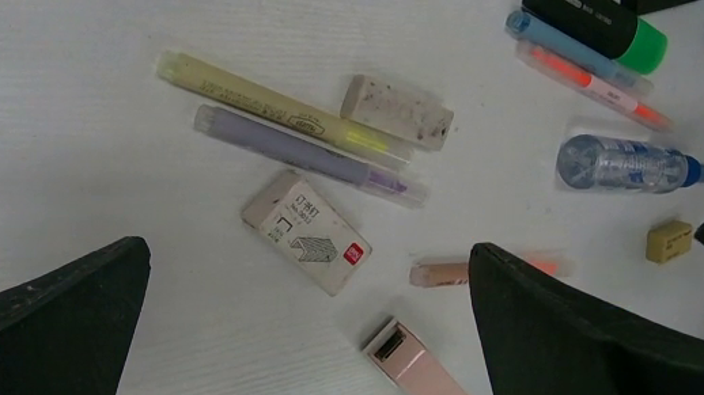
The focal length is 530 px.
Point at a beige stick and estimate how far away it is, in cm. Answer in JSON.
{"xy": [264, 103], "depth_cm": 21.1}
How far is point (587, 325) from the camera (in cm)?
8.7
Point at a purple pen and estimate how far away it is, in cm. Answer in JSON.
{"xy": [305, 147], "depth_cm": 22.5}
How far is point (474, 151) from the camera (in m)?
0.279
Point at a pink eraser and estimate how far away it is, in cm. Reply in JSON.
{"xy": [426, 357], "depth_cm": 26.1}
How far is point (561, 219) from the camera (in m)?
0.325
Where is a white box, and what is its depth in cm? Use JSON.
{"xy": [306, 232], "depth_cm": 22.8}
